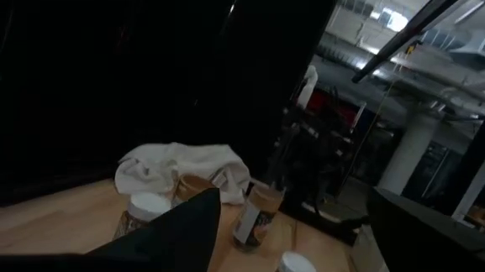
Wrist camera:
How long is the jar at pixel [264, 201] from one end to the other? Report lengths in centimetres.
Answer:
Judging from the image, the jar at pixel [264, 201] is about 12.2 cm long.
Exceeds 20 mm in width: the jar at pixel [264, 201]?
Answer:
yep
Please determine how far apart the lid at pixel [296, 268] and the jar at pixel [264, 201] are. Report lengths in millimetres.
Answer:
As the crow flies, the lid at pixel [296, 268] to the jar at pixel [264, 201] is 184 mm.
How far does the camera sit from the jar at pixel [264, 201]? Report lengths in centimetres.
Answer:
The camera sees the jar at pixel [264, 201] at a depth of 47.6 cm.
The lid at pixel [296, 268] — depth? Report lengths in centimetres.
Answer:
Seen from the camera, the lid at pixel [296, 268] lies at a depth of 30.2 cm.
